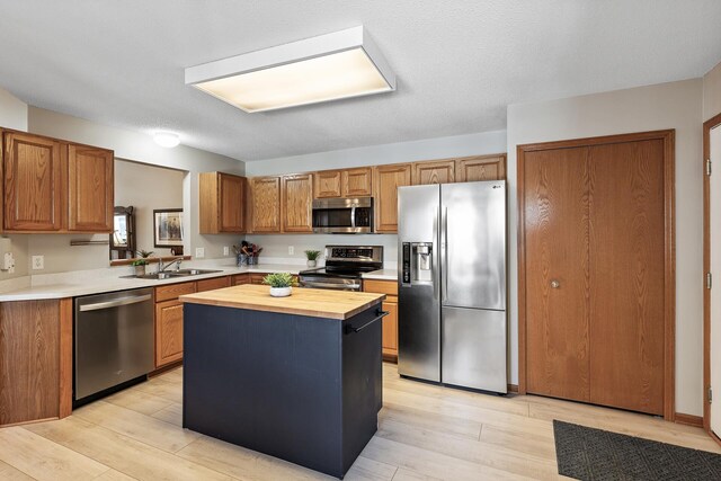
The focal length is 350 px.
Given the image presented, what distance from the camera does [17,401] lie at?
2.51 meters

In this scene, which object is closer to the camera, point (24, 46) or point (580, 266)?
point (24, 46)

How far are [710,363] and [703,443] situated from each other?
1.71ft

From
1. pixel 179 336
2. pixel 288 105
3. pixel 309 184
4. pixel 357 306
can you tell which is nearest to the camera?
pixel 357 306

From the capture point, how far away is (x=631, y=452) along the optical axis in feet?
7.16

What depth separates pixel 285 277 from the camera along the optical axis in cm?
230

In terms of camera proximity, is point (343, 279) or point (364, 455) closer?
point (364, 455)

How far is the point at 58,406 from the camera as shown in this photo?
2.59 meters

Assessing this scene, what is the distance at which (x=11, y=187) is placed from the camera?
8.47 ft

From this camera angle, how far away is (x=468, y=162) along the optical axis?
3703mm

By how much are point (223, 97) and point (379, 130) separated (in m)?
1.70

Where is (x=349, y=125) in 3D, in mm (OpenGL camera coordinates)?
(-110, 1177, -3553)

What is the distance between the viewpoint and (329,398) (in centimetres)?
194

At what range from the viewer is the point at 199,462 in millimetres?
2072

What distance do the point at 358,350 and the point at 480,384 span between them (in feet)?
4.93

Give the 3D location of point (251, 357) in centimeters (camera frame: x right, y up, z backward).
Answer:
(-68, -73, -217)

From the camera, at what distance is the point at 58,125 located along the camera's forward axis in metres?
3.11

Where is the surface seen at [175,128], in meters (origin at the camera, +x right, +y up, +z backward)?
(-1.95, 1.17, -3.64)

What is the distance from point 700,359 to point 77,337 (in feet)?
15.2

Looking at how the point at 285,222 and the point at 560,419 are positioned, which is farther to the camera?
the point at 285,222

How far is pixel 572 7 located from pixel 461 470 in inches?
100

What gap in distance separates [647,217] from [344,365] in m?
2.53

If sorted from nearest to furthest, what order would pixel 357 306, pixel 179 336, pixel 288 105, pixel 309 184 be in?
pixel 357 306, pixel 288 105, pixel 179 336, pixel 309 184
